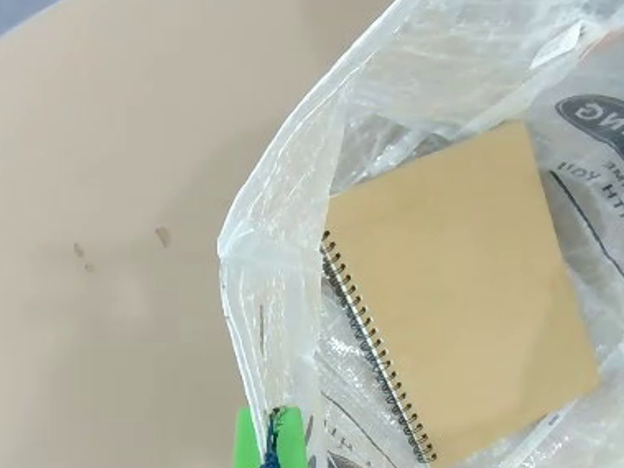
- pixel 116,350 camera distance: 15.1 inches
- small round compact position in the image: not in the image
- the tan spiral notebook located at 466,289 depth value: 11.6 inches
- pixel 369,14 range from camera: 16.4 inches
